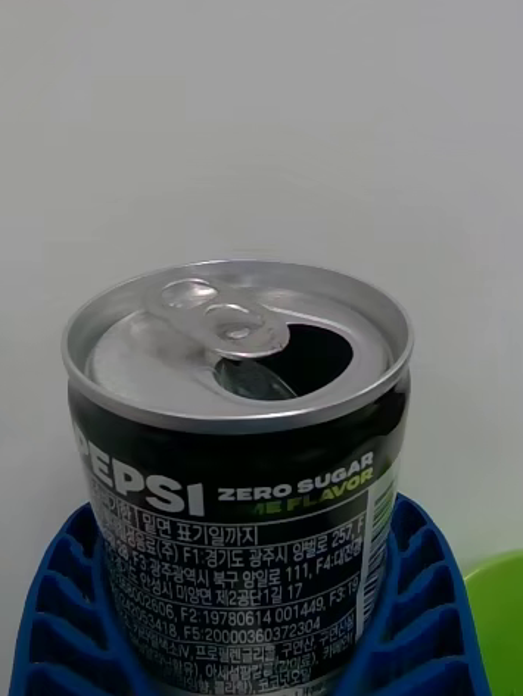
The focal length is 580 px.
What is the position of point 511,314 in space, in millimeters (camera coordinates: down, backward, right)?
(-17, -283, 122)

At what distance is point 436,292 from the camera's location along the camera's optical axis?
0.823ft

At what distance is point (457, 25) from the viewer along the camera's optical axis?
0.213 meters

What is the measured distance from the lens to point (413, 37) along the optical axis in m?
0.210

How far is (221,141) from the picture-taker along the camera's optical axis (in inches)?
7.86

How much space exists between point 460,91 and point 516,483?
22.4 centimetres

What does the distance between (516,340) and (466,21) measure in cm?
15.3

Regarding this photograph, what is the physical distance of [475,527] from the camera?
0.330m

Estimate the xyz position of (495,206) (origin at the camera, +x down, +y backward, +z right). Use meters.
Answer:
(-0.062, -0.251, 0.103)

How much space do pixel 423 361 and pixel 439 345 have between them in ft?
0.035

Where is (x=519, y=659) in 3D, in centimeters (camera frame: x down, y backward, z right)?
(17.8, -34.2, 14.7)

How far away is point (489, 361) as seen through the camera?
287 millimetres

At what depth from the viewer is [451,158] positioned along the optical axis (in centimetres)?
23.0

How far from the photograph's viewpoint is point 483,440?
0.307 meters

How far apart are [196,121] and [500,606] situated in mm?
299

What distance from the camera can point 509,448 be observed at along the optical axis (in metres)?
0.322
